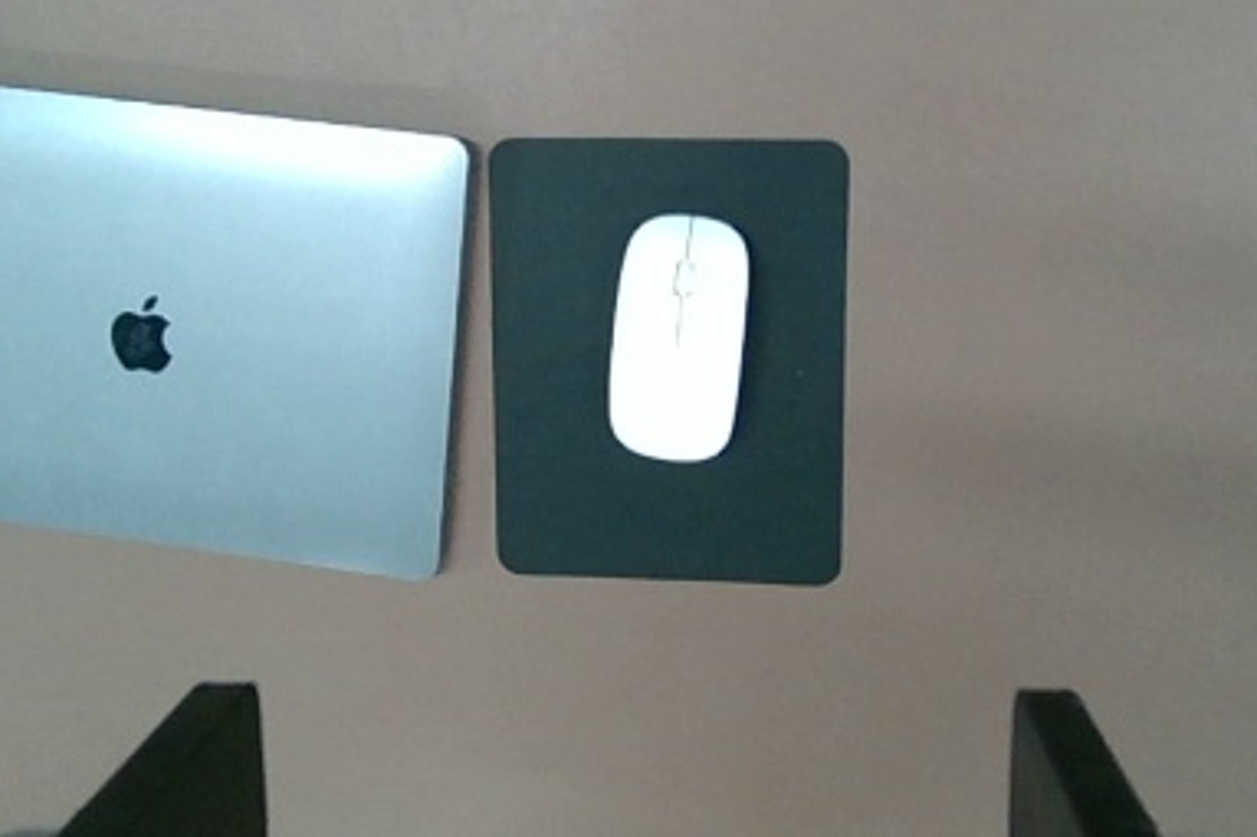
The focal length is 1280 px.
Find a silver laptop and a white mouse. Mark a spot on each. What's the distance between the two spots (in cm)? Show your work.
Silver laptop: pixel (132, 323), depth: about 59.6 cm
White mouse: pixel (681, 323), depth: about 56.5 cm
Difference across the image: about 25.9 cm
Depth difference = 59.6 - 56.5 = 3.1 cm
Total distance = sqrt(difference across the image^2 + depth difference^2) = sqrt(25.9^2 + 3.1^2) = 26.1 cm
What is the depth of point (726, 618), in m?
0.605
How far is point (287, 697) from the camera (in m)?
0.626
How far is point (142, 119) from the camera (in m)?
0.583
